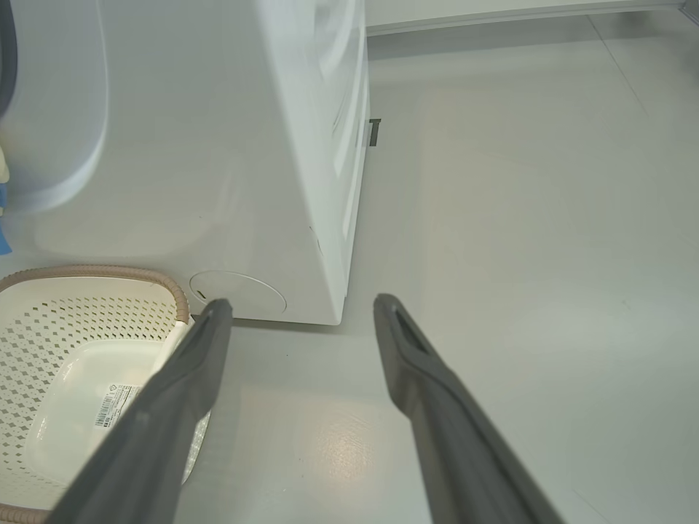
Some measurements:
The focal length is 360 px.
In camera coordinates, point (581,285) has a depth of 18.3 inches.
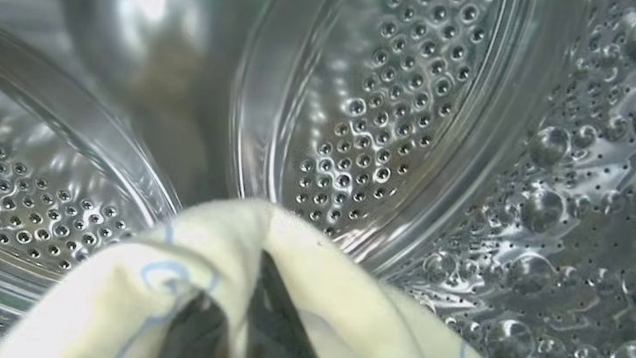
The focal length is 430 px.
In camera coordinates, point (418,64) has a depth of 12.5 inches.
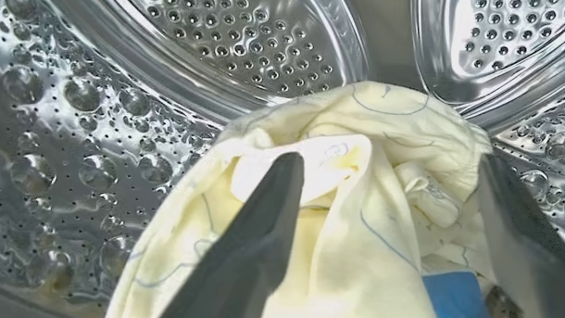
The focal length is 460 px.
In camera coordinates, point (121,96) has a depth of 15.6 inches.
